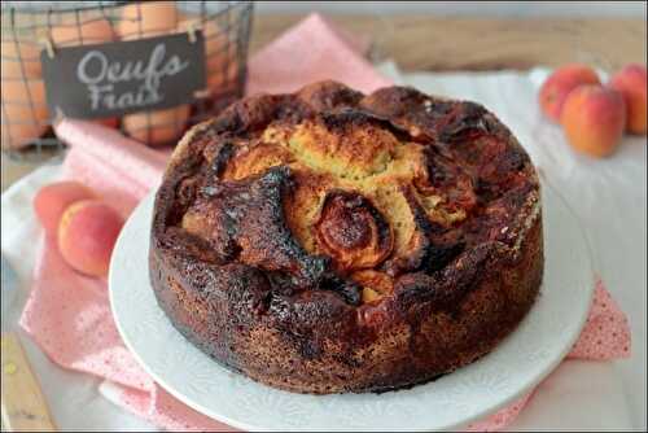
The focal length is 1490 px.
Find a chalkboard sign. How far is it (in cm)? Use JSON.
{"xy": [123, 75], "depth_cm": 98.9}
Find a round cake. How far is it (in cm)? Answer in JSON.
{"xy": [347, 237], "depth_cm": 78.2}
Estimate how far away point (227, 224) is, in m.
0.800
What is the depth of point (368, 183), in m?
0.811
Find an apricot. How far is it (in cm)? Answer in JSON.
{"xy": [88, 236], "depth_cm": 91.3}
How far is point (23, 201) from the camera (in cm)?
99.0
